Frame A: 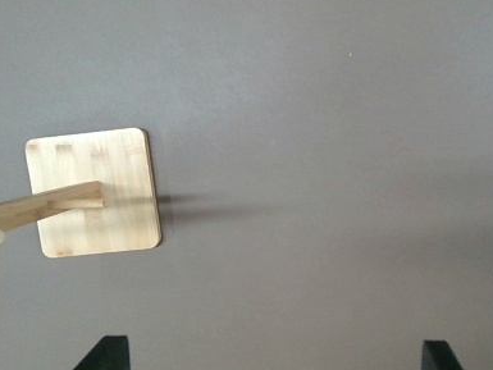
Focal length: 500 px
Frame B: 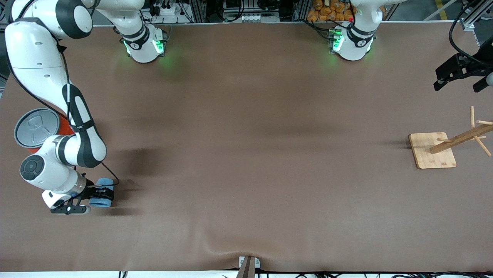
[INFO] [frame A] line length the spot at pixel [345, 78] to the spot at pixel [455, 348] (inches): 15.4
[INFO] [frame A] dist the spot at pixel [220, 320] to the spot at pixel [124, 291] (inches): 5.3
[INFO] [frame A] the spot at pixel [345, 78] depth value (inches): 24.5
